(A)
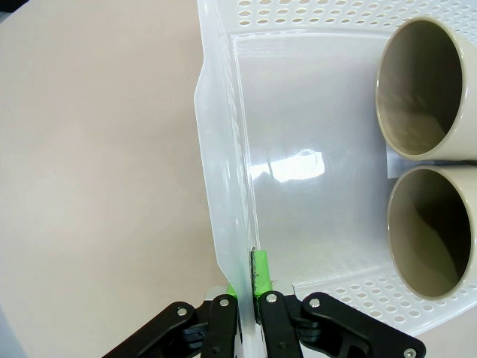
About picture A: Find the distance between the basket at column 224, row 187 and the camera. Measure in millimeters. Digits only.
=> 108
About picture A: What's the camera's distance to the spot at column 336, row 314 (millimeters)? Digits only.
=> 87
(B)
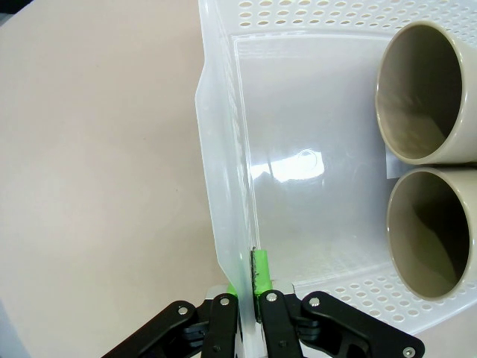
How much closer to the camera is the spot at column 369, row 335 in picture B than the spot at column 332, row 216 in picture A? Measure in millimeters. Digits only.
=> 124
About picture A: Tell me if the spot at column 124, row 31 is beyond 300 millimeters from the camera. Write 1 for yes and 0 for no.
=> 0
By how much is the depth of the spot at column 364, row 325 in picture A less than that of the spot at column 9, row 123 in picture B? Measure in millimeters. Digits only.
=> 160
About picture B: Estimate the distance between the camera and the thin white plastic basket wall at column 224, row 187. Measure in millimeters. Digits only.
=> 107
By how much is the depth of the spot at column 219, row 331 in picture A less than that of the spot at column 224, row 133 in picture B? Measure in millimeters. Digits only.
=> 26
